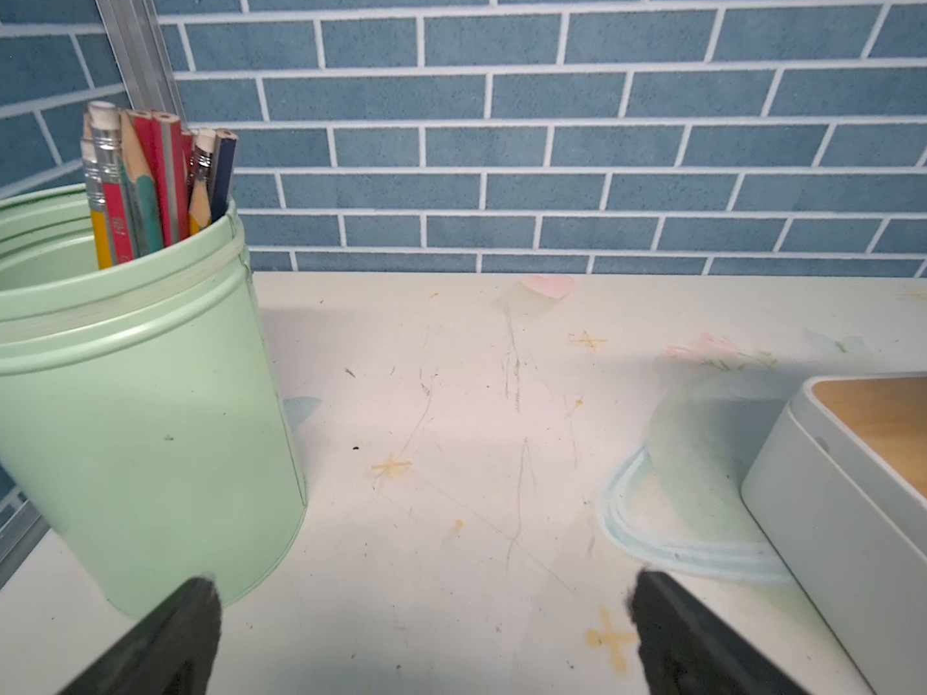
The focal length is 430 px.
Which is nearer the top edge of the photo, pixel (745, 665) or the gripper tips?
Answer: The gripper tips.
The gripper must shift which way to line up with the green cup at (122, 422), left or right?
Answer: Left.
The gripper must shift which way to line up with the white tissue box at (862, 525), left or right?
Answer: Right.
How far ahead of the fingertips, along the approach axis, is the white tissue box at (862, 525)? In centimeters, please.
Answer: Approximately 5.9cm.
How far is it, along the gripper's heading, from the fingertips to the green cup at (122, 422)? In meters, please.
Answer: Approximately 0.051m.
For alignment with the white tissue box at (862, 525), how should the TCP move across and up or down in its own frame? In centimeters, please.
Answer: 17.3cm to the right; 5.2cm down.
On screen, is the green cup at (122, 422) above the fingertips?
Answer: Yes.
